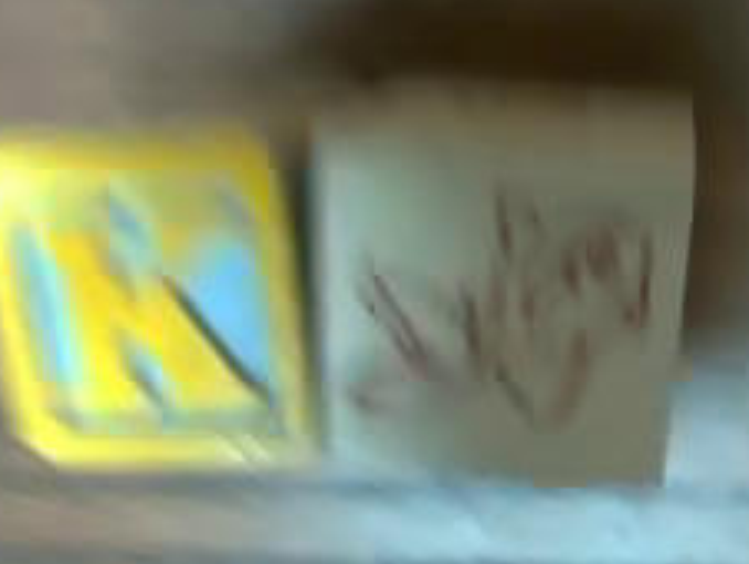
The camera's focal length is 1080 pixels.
(1) A person stands across from the camera looking straight at it. To that person, is the block at (505, 194) on the left or right side of the bright yellow cube at (130, 243)?
A: right B: left
Solution: B
(2) With x growing to the right, is centre_x minus the bright yellow cube at (130, 243)'s x less than zero?
A: no B: yes
Solution: A
(3) Counting pixel columns from the left edge, does the block at (505, 194) come after the middle column?
A: yes B: no
Solution: A
